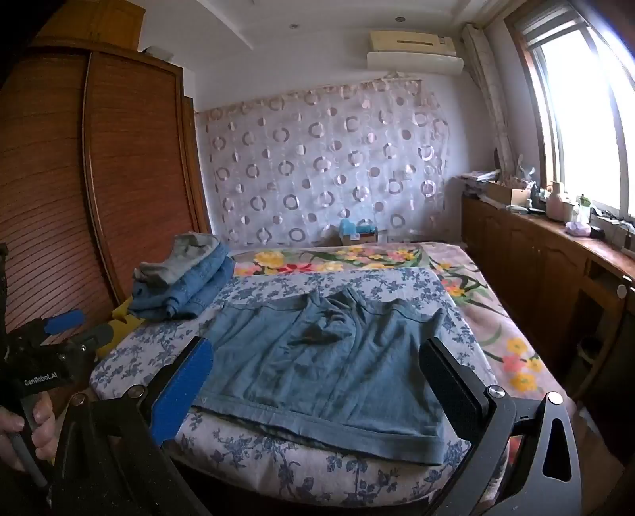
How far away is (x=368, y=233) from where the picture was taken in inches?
78.65

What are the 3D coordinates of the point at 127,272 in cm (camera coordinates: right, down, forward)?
(-78.4, -1.3, 84.4)

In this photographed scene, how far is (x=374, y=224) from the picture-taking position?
2.098 metres

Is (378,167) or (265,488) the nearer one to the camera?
(265,488)

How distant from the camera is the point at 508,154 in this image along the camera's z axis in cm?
134.7

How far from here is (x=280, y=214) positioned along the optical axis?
2.188 meters

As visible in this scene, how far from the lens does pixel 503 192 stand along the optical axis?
4.238 feet

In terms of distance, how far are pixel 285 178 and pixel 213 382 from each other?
204.4 cm

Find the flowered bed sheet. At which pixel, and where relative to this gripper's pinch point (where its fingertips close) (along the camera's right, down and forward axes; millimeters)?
(131, 357), offset (-306, 100, 192)

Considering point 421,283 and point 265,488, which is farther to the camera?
point 421,283

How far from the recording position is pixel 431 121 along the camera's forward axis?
165.4 centimetres

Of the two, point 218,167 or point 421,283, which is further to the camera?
point 218,167

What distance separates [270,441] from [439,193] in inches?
86.66

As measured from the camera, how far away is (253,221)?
2252 millimetres

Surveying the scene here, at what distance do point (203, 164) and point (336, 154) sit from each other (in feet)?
4.206

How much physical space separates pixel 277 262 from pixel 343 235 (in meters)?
0.887

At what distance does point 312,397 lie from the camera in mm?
237

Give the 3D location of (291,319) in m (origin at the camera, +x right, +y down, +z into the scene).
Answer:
(-0.034, 0.067, 0.377)
